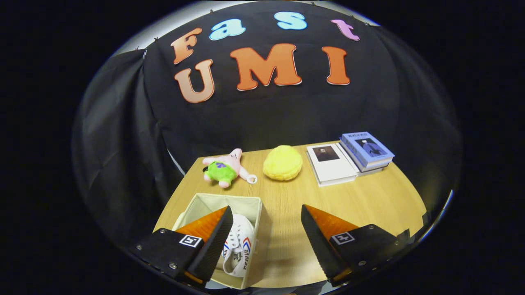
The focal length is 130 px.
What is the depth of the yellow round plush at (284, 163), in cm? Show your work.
Actual size ≈ 14.5 cm
Endpoints: (266, 157), (301, 169)
Size in the image = √((301 - 266)² + (169 - 157)²) = 37 px
Depth = focal length · actual size / size in the image = 130 · 14.5 / 37 = 50.9 cm
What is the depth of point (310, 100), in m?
0.676
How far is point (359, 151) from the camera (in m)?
0.454
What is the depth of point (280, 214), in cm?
39.5
